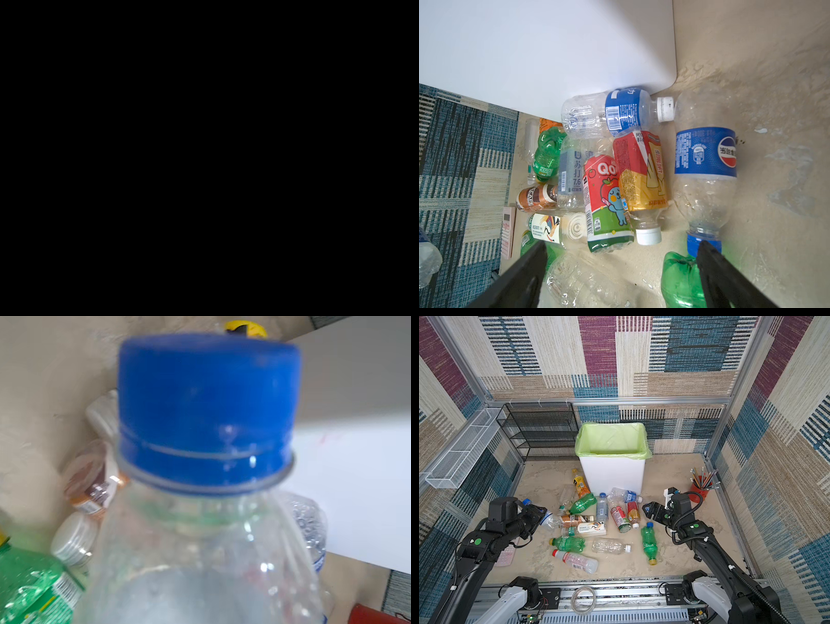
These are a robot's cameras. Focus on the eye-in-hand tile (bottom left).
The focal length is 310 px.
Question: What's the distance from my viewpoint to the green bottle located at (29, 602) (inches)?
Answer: 8.7 inches

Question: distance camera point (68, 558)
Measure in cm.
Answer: 24.8 centimeters

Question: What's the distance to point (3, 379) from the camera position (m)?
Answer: 0.247 meters

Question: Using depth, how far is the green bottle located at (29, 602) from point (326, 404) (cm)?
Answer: 31.8 centimeters

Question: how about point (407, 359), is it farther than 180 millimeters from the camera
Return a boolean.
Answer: True

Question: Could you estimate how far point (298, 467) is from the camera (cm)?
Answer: 38.4 centimeters

